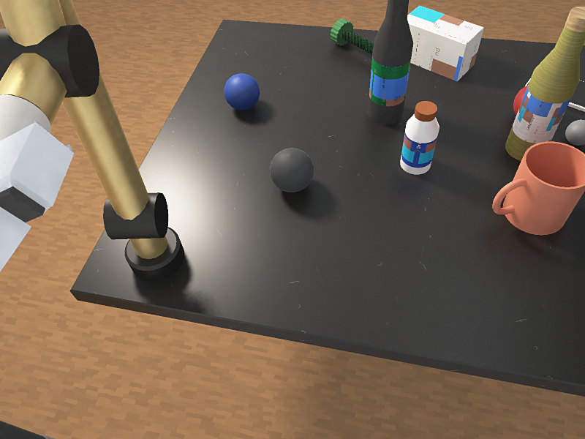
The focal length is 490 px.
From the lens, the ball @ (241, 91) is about 843 millimeters away.
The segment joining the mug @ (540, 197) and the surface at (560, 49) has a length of 195 millimeters.
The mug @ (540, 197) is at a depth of 639 millimeters.
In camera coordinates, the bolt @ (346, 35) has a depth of 968 millimeters.
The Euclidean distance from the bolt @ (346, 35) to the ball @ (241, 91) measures 271 millimeters.
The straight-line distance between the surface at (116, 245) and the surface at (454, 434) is 893 millimeters.
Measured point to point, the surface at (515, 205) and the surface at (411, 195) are 144 millimeters apart.
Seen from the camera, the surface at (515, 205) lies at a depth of 683 millimeters.
